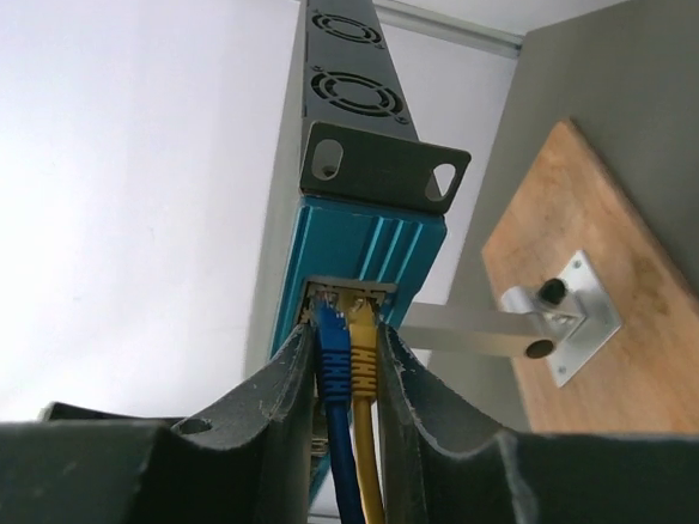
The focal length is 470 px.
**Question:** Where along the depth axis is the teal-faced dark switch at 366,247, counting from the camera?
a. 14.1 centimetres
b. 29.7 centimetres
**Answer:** a. 14.1 centimetres

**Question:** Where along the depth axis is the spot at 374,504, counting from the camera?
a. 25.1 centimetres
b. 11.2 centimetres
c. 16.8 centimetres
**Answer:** b. 11.2 centimetres

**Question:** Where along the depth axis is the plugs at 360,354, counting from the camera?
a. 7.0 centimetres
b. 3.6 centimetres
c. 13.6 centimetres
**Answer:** c. 13.6 centimetres

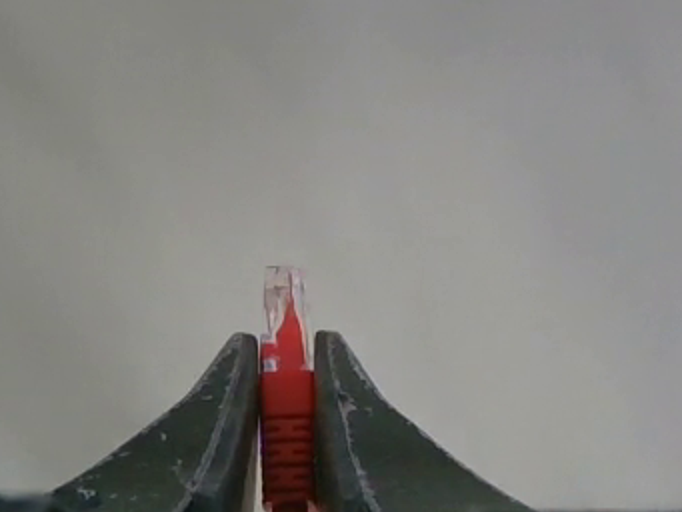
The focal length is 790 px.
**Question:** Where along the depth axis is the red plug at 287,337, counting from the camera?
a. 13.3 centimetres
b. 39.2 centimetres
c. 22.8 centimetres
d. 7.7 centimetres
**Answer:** a. 13.3 centimetres

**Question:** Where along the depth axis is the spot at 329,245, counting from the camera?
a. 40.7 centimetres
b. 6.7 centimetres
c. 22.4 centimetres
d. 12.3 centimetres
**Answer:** c. 22.4 centimetres

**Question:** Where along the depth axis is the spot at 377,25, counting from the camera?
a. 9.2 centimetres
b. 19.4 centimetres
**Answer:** b. 19.4 centimetres

